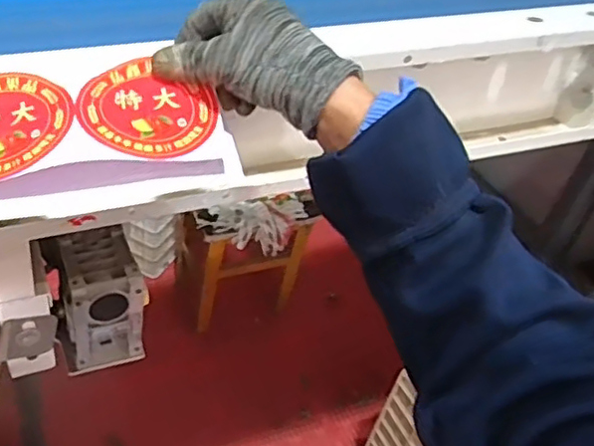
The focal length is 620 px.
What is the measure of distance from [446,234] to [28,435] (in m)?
1.166

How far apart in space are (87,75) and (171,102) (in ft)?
0.204

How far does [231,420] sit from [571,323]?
149.5 centimetres

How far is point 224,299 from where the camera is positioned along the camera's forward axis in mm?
2063

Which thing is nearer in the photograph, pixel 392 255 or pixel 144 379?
pixel 392 255

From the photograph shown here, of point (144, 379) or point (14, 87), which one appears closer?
point (14, 87)

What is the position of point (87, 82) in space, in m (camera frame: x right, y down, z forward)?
(-0.139, -0.093, 0.390)

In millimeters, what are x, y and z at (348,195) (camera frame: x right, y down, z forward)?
(28, -17, 375)

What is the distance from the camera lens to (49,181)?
356mm

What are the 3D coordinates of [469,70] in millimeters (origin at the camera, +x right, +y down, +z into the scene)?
(181, -167, 704)

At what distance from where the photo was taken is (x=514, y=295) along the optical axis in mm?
367

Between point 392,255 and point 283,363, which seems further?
point 283,363

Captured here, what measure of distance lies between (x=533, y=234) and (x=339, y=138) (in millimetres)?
1850

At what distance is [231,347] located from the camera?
208.7 centimetres

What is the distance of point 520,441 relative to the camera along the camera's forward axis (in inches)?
14.47

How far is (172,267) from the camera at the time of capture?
81.64 inches

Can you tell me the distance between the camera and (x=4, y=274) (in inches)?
20.37

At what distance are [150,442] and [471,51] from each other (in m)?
1.401

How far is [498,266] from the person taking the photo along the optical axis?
373 mm

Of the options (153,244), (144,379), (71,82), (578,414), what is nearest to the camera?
(578,414)

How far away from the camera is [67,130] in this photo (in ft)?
1.181

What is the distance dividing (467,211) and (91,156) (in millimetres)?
220

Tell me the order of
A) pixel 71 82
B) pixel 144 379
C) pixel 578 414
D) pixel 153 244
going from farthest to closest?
pixel 153 244 → pixel 144 379 → pixel 71 82 → pixel 578 414
